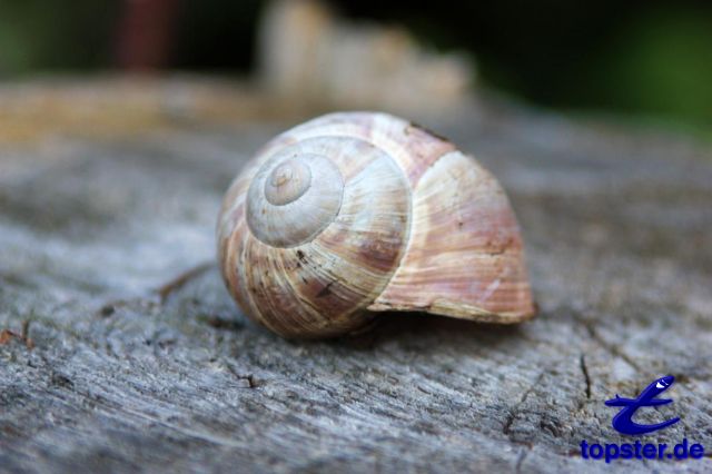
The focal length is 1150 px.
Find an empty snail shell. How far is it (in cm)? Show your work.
Pixel: (368, 230)
Edges: (219, 217), (520, 242)
Size in the image = √((520 - 219)² + (242 - 217)²) = 302 px
Real size ≈ 3.8 cm
Distance from the camera = focal length × real size / size in the image = 1150 × 3.8 / 302 = 14.5 cm
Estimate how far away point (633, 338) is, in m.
0.157
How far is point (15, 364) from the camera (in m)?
0.136
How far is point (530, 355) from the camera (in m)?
0.150
